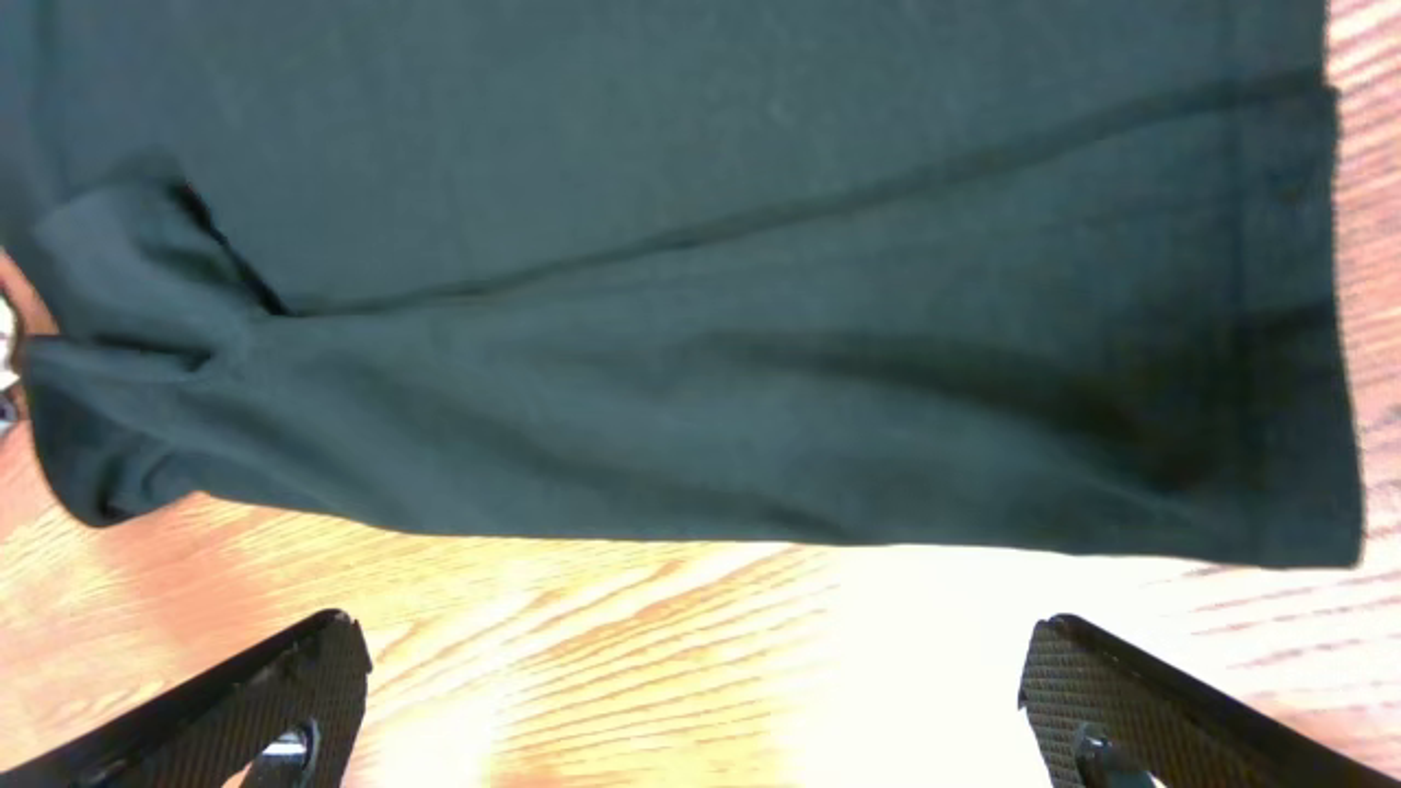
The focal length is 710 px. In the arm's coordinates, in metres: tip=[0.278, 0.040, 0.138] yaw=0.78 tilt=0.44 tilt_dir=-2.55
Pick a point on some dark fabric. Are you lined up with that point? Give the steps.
Dark fabric: pixel (843, 272)
Where the gripper would land: (896, 356)
Error right in the picture ≈ -0.019 m
Error up in the picture ≈ 0.025 m
Picture right, in the arm's axes = (cos(yaw), sin(yaw)) = (cos(0.78), sin(0.78)) = (0.711, 0.703)
Picture up, in the arm's axes = (-sin(yaw), cos(yaw)) = (-0.703, 0.711)
Move = error right × picture right + error up × picture up = -0.019 × (0.711, 0.703) + 0.025 × (-0.703, 0.711) = (-0.031, 0.004) m
Goal = tip + move = (0.278, 0.040) + (-0.031, 0.004) = (0.247, 0.044) m
Distance to move = √((-0.031)² + 0.004²) = 0.031 m
Lined up (within 0.02 m)? 0.031 ≥ 0.02, so no
